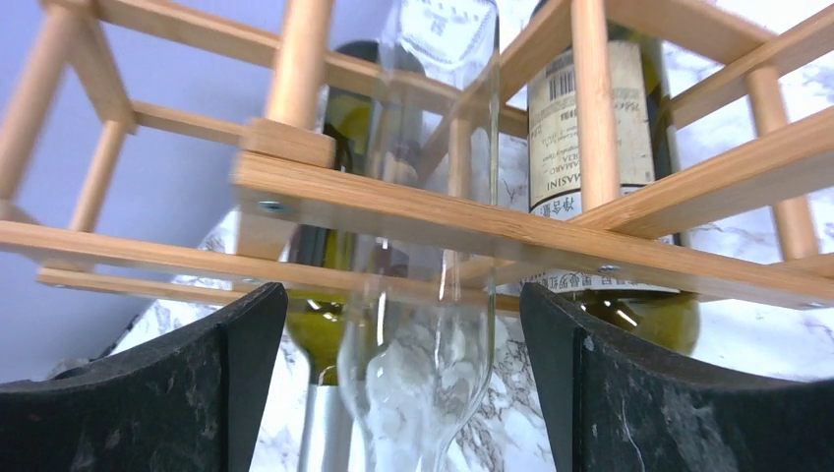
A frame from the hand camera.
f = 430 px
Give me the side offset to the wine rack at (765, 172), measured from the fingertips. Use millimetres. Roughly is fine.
right by 82
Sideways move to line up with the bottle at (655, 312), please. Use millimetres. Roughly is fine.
right by 106
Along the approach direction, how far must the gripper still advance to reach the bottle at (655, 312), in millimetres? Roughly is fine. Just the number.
11
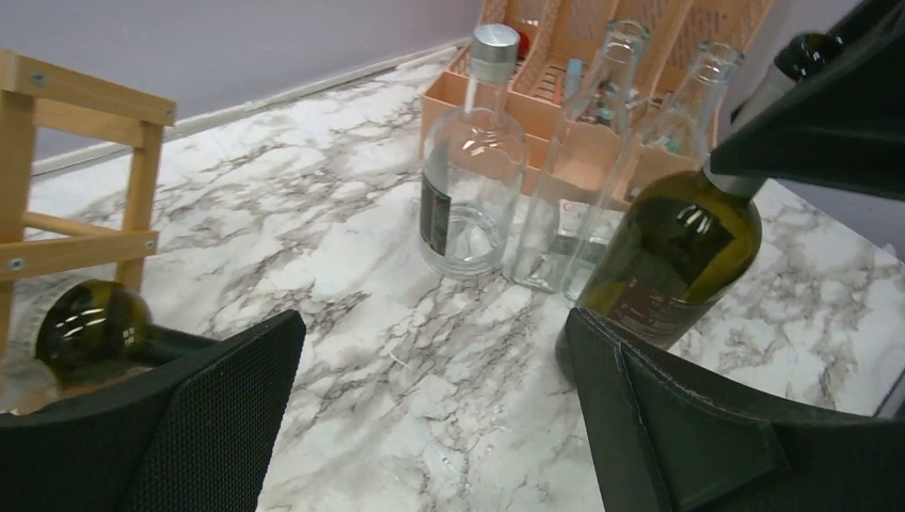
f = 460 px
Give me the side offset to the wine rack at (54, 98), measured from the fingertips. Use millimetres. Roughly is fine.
left by 223
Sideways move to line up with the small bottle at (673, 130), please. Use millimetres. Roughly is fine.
right by 159
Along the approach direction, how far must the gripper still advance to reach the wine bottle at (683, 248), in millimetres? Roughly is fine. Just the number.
94
